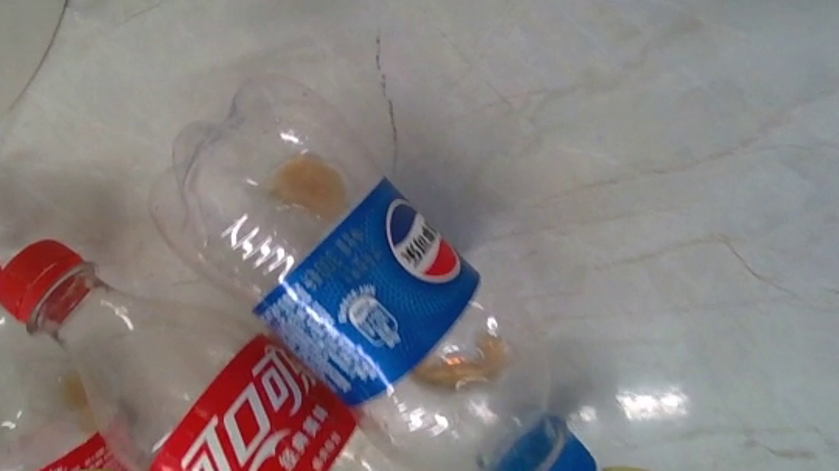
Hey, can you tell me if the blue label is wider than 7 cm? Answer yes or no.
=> no
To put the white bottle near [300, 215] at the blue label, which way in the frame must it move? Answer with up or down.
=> down
